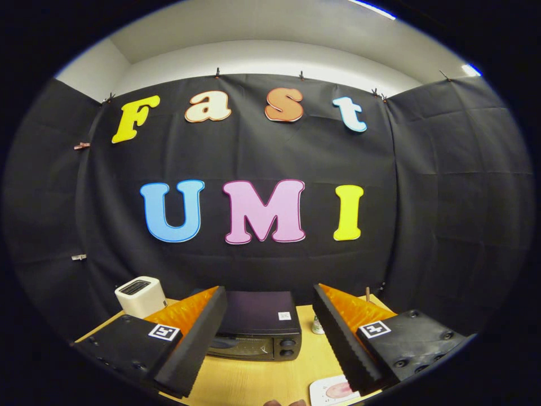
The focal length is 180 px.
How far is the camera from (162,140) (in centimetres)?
75.8

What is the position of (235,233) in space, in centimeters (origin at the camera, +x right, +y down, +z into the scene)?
(-15.1, 14.9, 78.2)

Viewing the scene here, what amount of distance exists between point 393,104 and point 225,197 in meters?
1.224

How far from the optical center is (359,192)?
844 millimetres

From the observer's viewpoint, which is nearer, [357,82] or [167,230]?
[167,230]

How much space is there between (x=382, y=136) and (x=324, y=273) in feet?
3.096

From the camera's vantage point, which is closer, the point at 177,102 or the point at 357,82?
the point at 177,102

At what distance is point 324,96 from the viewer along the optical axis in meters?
0.850

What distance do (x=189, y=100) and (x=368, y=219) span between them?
1185 mm

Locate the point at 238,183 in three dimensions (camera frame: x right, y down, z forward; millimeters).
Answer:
(-138, -97, 789)

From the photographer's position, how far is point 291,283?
31.16 inches

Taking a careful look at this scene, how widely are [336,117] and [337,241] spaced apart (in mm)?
741

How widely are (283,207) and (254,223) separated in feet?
0.490

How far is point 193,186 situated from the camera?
770 millimetres

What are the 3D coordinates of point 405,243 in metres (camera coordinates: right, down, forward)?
(0.748, 0.250, 0.799)

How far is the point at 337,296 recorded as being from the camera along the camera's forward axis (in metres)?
0.109

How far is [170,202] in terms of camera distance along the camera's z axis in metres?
0.757

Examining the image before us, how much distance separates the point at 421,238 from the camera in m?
0.718

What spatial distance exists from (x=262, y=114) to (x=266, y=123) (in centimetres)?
6.5

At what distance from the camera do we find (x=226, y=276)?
2.514 feet
